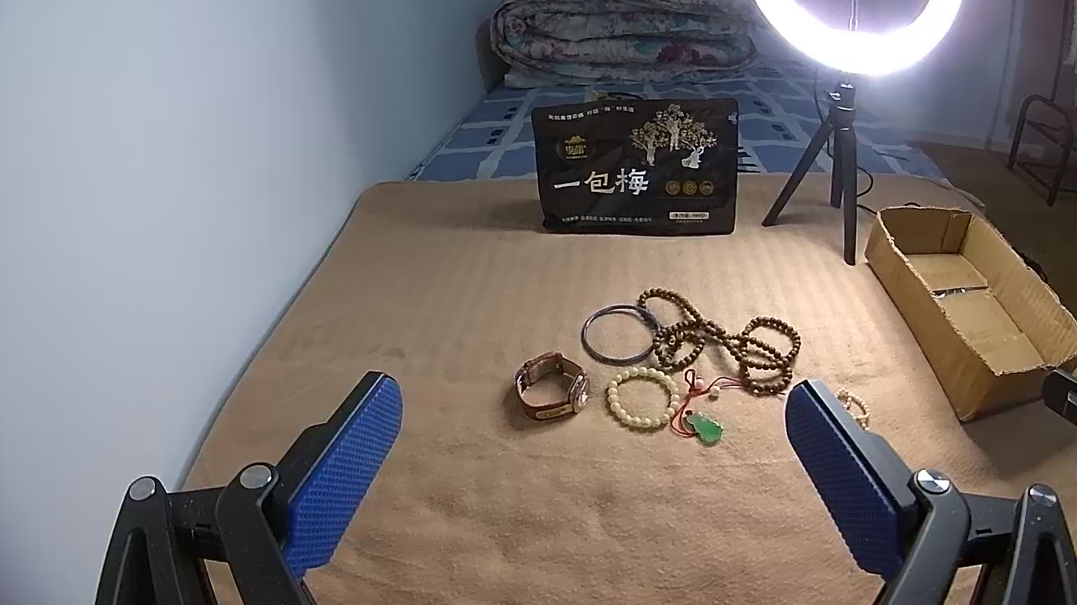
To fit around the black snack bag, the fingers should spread 6.3 inches.
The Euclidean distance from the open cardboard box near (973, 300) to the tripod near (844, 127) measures 10.0 inches.
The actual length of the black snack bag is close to 9.2 inches.
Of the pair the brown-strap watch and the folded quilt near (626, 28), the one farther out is the folded quilt.
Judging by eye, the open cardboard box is 15.4 inches from the camera.
